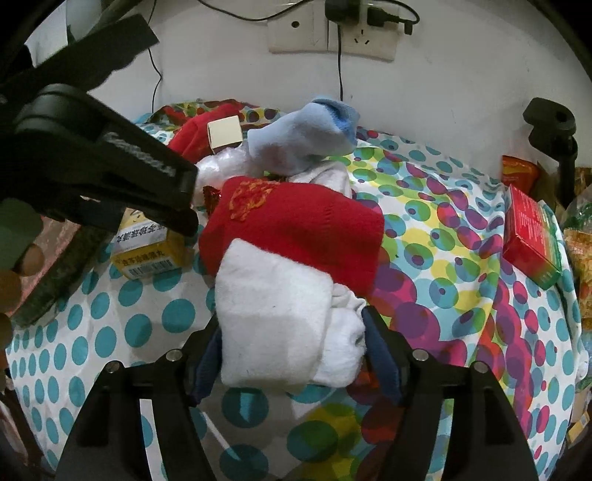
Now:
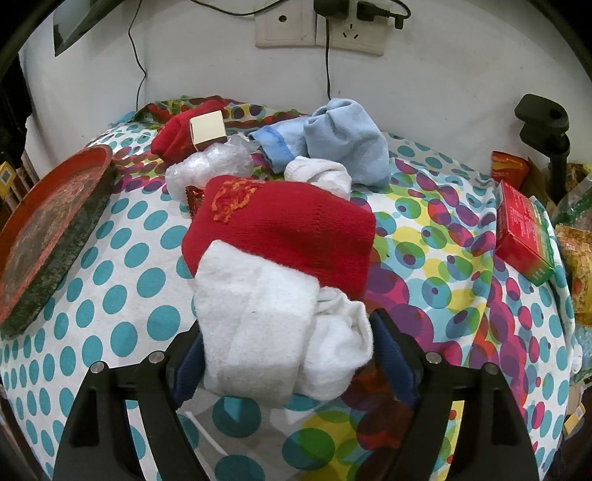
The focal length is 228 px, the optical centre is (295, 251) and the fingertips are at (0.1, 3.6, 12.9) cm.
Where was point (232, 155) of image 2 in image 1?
[247, 157]
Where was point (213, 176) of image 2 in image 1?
[229, 177]
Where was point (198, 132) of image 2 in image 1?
[216, 135]
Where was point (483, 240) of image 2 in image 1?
[490, 243]
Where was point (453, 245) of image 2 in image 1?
[461, 247]
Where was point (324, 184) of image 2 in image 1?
[334, 185]
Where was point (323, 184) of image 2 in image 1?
[333, 185]
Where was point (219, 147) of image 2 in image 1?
[235, 149]
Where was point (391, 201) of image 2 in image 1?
[401, 203]
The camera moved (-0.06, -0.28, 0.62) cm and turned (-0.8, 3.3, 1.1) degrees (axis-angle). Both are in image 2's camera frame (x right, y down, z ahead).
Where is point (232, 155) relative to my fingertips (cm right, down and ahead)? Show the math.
In image 1: (247, 157)
Lens distortion: small
With the camera's turn undone = (247, 157) rotated by (0.8, -3.3, -1.1) degrees = (231, 153)
Shift in y = 153 − 155 = -2 px, too small to triangulate
Depth ≈ 16.0 cm
Right of the camera ≈ -4.9 cm
Down from the camera ≈ -7.4 cm
Offset = (right, down, depth) − fingertips = (-4.9, -7.4, 16.0) − (0.1, 3.6, 12.9) = (-5.0, -11.0, 3.1) cm
If I closed now, would that point be between the fingertips? no
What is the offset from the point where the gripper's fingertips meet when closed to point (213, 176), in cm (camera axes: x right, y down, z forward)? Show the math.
In image 1: (229, 177)
Lens distortion: small
With the camera's turn undone = (229, 177) rotated by (0.8, -3.3, -1.1) degrees = (213, 173)
Shift in y = 173 − 176 = -3 px, too small to triangulate
Depth ≈ 15.7 cm
Right of the camera ≈ -6.2 cm
Down from the camera ≈ -5.7 cm
Offset = (right, down, depth) − fingertips = (-6.2, -5.7, 15.7) − (0.1, 3.6, 12.9) = (-6.3, -9.3, 2.8) cm
If I closed now, would that point be between the fingertips? no
